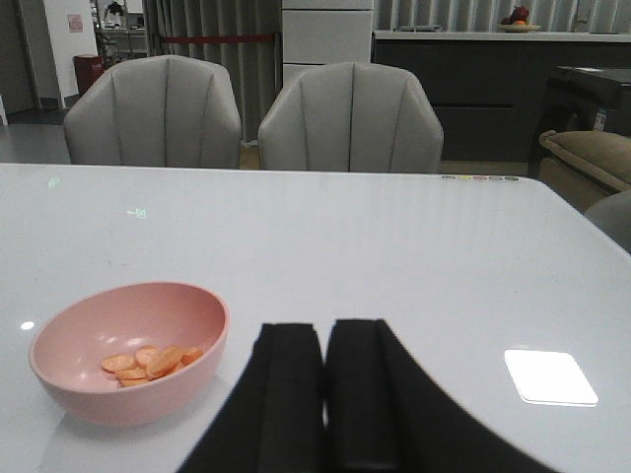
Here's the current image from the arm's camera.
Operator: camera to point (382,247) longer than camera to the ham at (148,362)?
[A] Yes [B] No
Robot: A
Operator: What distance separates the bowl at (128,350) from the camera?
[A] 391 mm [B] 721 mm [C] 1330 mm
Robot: A
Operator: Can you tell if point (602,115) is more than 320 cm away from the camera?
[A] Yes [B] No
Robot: B
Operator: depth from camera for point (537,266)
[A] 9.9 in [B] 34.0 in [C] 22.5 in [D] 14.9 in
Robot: C
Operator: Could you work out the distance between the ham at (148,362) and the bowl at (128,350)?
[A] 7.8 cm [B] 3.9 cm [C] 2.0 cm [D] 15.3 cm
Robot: C
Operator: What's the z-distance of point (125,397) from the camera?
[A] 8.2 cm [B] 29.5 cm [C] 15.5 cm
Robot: B
